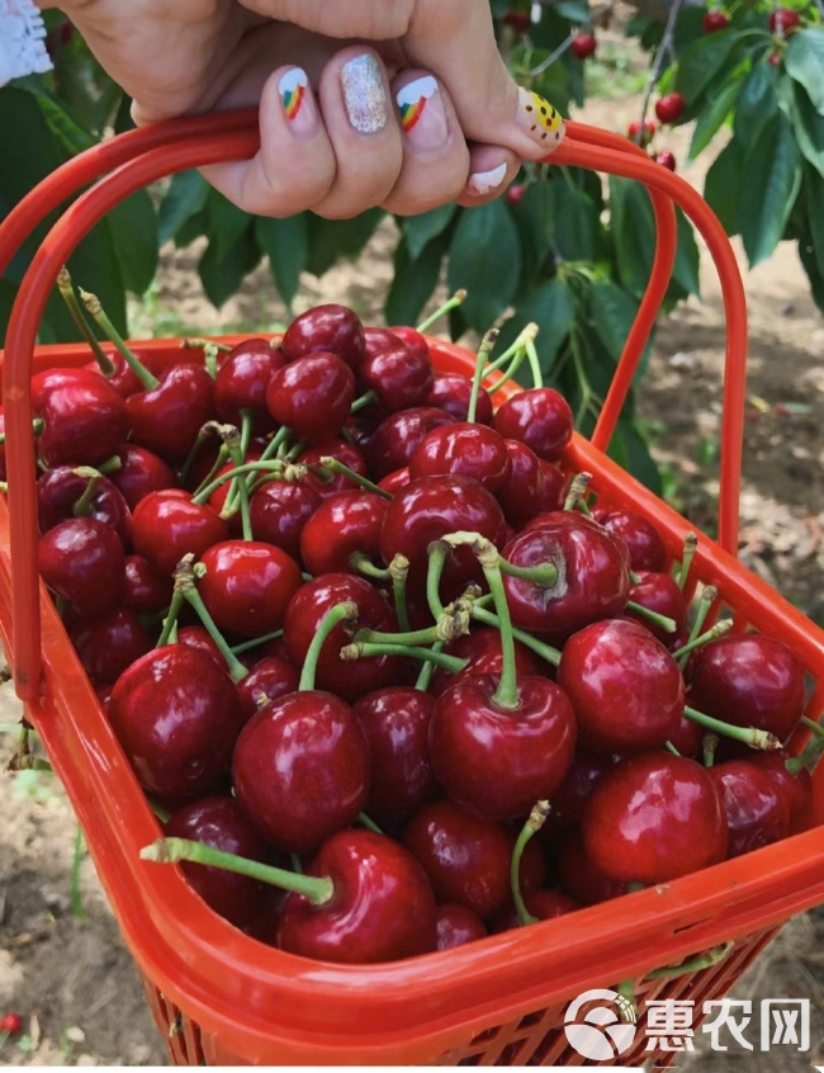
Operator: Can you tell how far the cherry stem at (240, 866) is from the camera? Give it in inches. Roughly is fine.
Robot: I'd say 10 inches.
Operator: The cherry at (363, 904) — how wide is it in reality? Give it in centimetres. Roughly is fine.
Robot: Close to 3 centimetres.
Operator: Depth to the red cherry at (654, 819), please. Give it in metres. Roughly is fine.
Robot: The depth is 0.29 metres.
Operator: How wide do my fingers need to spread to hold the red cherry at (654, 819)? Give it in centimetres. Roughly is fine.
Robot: Best guess: 3 centimetres.
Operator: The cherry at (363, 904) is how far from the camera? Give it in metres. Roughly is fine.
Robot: The camera is 0.27 metres from the cherry at (363, 904).
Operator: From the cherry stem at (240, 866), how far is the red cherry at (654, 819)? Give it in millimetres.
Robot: 79 millimetres
